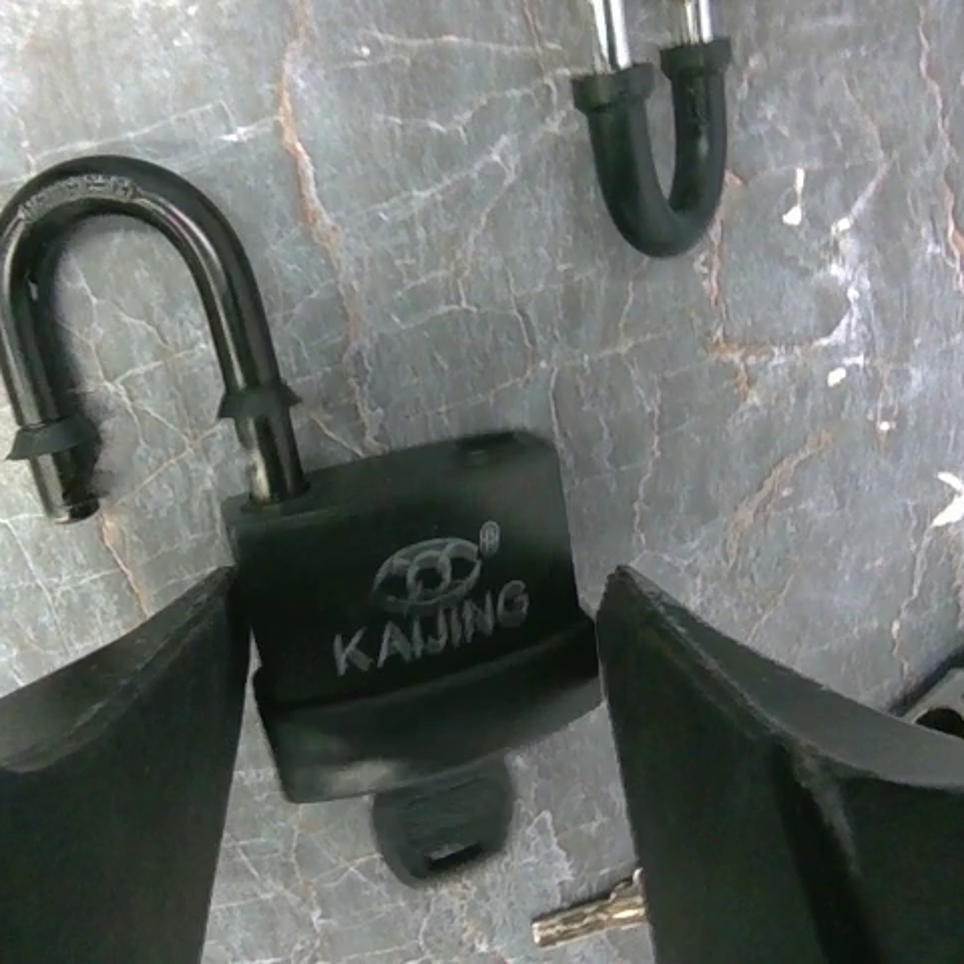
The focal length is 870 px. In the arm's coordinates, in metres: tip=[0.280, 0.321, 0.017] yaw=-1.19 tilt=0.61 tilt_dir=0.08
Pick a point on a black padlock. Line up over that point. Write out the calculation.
Black padlock: at (406, 603)
Where the gripper would land: (426, 582)
Gap right in the picture: about -0.006 m
Gap up in the picture: about 0.004 m
Picture right, in the arm's axes = (cos(yaw), sin(yaw)) = (cos(-1.19), sin(-1.19)) = (0.372, -0.928)
Picture up, in the arm's axes = (-sin(yaw), cos(yaw)) = (0.928, 0.372)
Move = gap right * picture right + gap up * picture up = -0.006 * (0.372, -0.928) + 0.004 * (0.928, 0.372) = (0.001, 0.007) m
Target = tip + move = (0.280, 0.321) + (0.001, 0.007) = (0.281, 0.328) m
Length of the move = sqrt(0.001^2 + 0.007^2) = 0.007 m
Already lined up (within 0.02 m)? 0.007 < 0.02, so yes
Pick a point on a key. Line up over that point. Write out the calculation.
Key: at (613, 912)
Where the gripper would land: (426, 582)
Gap right in the picture: about 0.044 m
Gap up in the picture: about -0.087 m
Picture right, in the arm's axes = (cos(yaw), sin(yaw)) = (cos(-1.19), sin(-1.19)) = (0.372, -0.928)
Picture up, in the arm's axes = (-sin(yaw), cos(yaw)) = (0.928, 0.372)
Move = gap right * picture right + gap up * picture up = 0.044 * (0.372, -0.928) + (-0.087) * (0.928, 0.372) = (-0.064, -0.073) m
Target = tip + move = (0.280, 0.321) + (-0.064, -0.073) = (0.216, 0.248) m
Length of the move = sqrt((-0.064)^2 + (-0.073)^2) = 0.097 m
Already lined up (within 0.02 m)? 0.097 >= 0.02, so no
